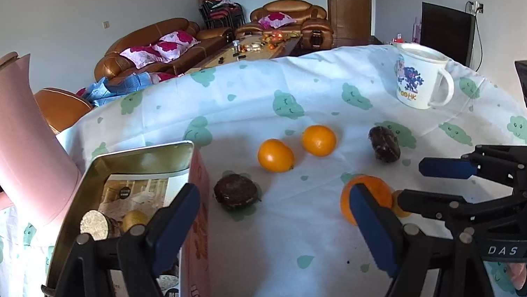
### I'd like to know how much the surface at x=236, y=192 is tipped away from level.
21 deg

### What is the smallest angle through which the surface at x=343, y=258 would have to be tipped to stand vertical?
90 deg

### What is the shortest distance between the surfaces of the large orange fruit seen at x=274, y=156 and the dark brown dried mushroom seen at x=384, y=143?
8.9 cm

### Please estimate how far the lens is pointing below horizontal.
41 deg

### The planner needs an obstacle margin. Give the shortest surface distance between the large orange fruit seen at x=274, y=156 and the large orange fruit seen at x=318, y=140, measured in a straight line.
2.0 cm

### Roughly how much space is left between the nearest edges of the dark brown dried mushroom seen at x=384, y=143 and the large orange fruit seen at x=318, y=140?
4.0 cm

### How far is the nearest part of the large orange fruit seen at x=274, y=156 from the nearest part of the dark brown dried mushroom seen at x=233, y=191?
2.7 cm

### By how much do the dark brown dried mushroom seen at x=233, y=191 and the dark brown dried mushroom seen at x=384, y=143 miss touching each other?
13.3 cm

